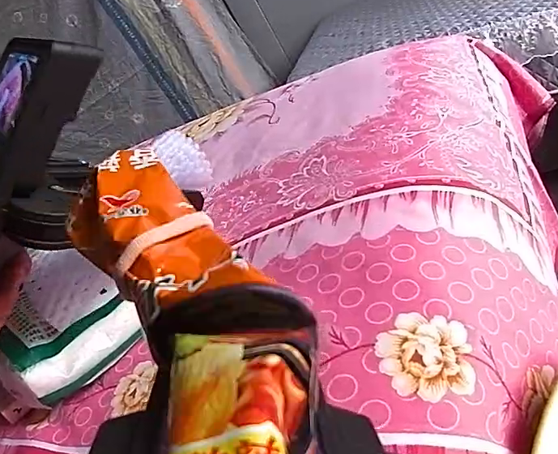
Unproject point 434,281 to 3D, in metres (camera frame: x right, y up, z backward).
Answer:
(0.082, -0.028, -0.253)

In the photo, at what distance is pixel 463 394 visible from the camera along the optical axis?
0.648ft

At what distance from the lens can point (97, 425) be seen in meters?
0.274

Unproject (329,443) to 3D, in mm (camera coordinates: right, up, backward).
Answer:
(10, -39, -83)

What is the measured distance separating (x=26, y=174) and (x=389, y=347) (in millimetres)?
192

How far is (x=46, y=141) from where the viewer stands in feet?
0.722

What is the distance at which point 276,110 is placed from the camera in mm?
613

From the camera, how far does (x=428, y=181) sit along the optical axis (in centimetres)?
33.0

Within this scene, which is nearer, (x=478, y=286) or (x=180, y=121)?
(x=478, y=286)

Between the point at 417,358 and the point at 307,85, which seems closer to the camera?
the point at 417,358

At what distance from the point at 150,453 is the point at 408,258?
0.707ft

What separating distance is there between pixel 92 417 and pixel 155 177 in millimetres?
203

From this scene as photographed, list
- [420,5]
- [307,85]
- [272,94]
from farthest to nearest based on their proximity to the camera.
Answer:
[420,5], [272,94], [307,85]

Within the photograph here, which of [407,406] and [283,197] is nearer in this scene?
[407,406]

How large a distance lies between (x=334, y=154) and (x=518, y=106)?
1.260ft

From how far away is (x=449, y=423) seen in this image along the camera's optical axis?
186 mm

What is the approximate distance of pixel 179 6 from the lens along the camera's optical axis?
1473mm

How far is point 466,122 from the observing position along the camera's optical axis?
0.400 metres

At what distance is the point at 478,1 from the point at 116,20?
3.715 ft

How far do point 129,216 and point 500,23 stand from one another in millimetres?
1051

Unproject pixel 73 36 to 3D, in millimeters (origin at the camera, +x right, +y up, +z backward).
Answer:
(-708, 681, -1559)

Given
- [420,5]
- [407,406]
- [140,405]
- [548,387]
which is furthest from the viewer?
[420,5]

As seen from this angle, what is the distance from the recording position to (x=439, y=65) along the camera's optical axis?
1.678 ft
